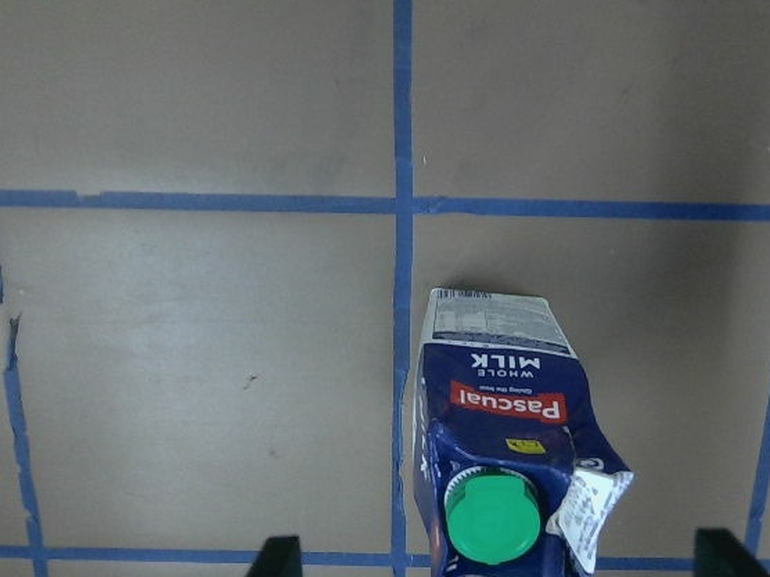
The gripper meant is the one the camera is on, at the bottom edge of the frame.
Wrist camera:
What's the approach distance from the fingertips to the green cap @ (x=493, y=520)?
0.050m
